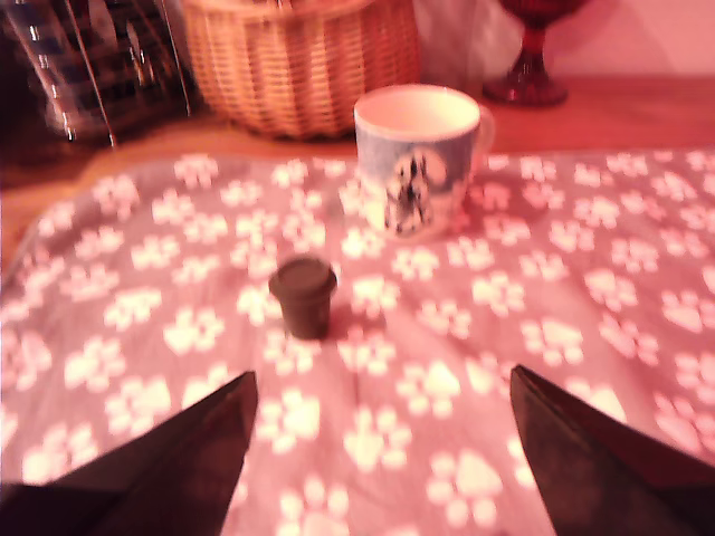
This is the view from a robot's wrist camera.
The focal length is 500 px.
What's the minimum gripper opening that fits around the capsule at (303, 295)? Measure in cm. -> 3.2 centimeters.
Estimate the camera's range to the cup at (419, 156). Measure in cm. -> 31.2 centimeters.
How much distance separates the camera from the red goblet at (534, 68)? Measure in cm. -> 54.7 centimeters.
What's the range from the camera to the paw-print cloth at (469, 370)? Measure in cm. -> 26.6 centimeters.
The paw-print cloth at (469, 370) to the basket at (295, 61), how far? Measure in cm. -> 29.8 centimeters.
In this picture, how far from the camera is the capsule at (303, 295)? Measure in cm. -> 25.6 centimeters.
